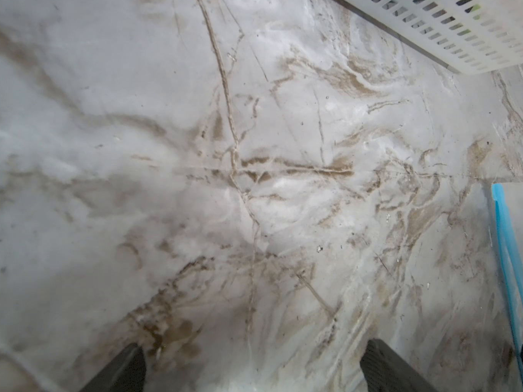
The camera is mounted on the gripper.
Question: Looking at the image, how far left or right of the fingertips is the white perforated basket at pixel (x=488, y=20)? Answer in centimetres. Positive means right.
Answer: 16.0

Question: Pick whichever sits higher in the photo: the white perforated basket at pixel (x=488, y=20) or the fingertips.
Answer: the white perforated basket at pixel (x=488, y=20)

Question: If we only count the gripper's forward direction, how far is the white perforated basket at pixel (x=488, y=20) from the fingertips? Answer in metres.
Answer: 0.145

